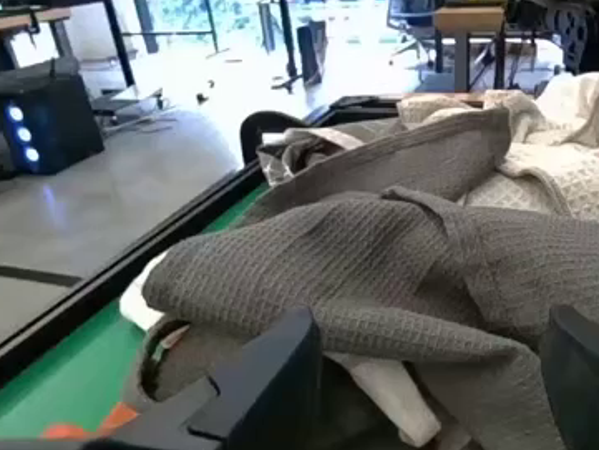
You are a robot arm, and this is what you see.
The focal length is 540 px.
[INFO] the dark grey towel at (510, 269) z-depth: 0.21 metres
[INFO] front-most of the surface at (125, 117), the surface at (365, 253): The surface at (365, 253)
[INFO] nearest to cam (the surface at (90, 62)|the surface at (548, 186)): The surface at (548, 186)
